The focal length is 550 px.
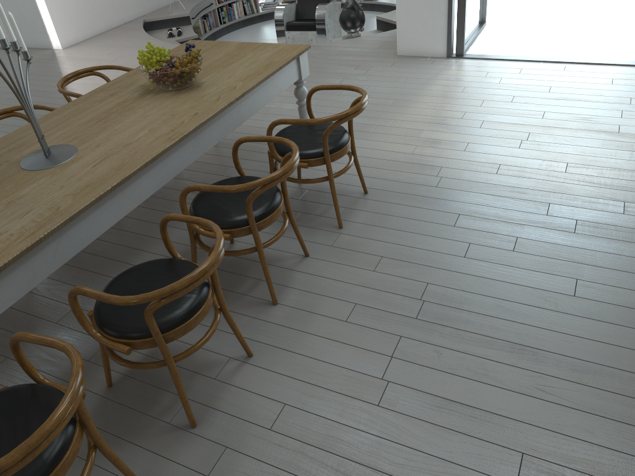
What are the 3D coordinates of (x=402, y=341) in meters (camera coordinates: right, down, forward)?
(0.39, 0.55, 2.50)

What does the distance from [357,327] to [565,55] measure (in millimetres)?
4000

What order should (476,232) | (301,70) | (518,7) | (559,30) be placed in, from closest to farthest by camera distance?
1. (476,232)
2. (301,70)
3. (559,30)
4. (518,7)

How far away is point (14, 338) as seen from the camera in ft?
5.89

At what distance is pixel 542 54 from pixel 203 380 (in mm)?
4582

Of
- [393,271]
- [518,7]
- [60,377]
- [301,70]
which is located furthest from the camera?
[518,7]

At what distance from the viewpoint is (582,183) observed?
3.41 meters

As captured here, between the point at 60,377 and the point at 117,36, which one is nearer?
the point at 60,377

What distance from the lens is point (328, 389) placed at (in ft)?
7.63

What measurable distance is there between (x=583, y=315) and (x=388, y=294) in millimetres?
897

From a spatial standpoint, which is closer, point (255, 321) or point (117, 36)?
point (255, 321)

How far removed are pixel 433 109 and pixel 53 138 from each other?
293 cm

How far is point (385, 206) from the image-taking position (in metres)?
3.43

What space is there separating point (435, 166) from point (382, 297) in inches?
53.5

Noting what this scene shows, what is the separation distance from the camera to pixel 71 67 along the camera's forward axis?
6.64 metres

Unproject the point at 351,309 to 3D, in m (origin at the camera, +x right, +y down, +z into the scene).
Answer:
(0.17, 0.43, 2.71)

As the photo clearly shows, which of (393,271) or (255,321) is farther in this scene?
(393,271)

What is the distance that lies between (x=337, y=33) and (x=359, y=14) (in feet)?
6.56

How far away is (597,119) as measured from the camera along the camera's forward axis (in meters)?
4.08

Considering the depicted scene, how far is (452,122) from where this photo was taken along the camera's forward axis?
4.30 m

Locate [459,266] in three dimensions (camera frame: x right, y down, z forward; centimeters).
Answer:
(74, 23, 289)

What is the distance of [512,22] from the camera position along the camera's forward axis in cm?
628

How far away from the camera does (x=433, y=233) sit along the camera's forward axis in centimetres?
315
